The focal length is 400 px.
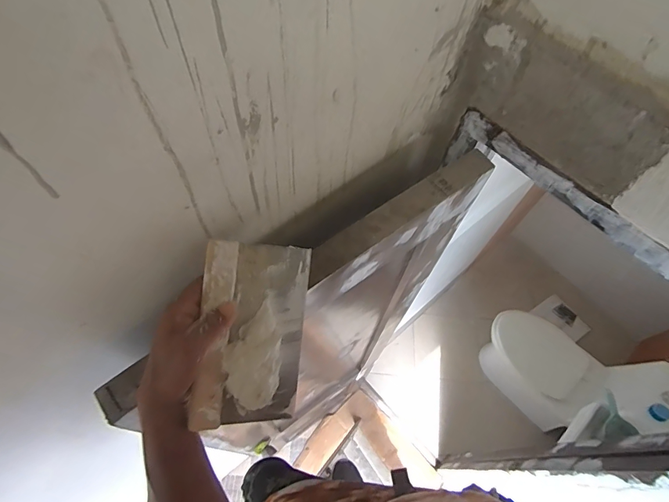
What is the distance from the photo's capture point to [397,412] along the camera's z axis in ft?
8.543

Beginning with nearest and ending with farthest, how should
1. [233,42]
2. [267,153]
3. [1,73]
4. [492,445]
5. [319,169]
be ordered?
[1,73]
[233,42]
[267,153]
[319,169]
[492,445]

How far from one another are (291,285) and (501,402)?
8.391 ft

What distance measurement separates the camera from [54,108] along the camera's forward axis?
24.3 cm

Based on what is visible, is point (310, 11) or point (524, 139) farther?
point (524, 139)

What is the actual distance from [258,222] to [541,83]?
401 millimetres

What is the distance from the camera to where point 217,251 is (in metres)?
0.406

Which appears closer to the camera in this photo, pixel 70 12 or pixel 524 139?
pixel 70 12

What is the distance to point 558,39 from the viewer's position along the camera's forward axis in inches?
17.91

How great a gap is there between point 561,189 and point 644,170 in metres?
0.111

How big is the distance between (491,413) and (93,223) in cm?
269.9

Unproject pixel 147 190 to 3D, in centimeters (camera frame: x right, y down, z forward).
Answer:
(-16.1, -5.2, 34.0)

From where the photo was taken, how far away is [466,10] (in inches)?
19.15

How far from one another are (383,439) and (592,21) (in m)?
2.570

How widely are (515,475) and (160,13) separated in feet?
5.367

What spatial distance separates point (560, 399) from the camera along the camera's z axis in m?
2.269

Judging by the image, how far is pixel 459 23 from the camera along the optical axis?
0.497 metres

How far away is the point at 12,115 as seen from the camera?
9.02 inches

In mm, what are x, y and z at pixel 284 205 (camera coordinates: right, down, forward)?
(-66, -59, 520)

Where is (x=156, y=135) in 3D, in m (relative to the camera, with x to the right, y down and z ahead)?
(-0.139, -0.090, 0.308)

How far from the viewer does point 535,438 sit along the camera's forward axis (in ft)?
7.539

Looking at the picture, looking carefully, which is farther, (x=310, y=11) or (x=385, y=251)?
(x=385, y=251)

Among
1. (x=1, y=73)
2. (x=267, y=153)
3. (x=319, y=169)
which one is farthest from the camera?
(x=319, y=169)
